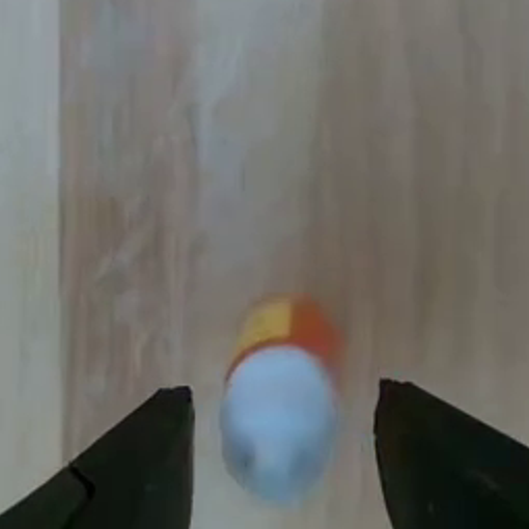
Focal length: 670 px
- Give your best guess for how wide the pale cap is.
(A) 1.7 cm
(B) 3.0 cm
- A
